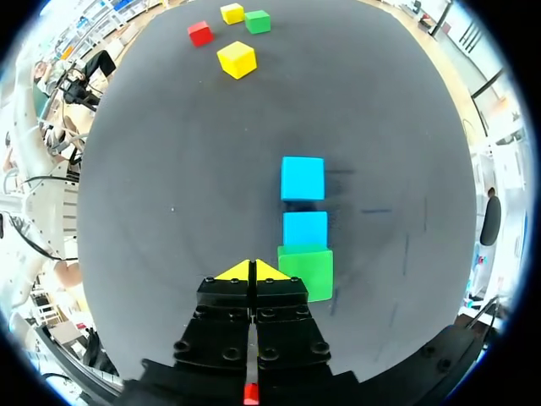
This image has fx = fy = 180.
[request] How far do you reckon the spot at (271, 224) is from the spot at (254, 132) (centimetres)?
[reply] Around 8.6 cm.
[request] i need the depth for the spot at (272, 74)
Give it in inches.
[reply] Around 6.5 in.
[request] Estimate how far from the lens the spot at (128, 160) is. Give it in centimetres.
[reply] Around 17.3 cm.
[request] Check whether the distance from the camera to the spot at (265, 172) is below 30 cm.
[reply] Yes.
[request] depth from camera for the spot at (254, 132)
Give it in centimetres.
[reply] Around 16.0 cm.
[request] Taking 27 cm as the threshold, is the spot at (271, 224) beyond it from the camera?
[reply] No.
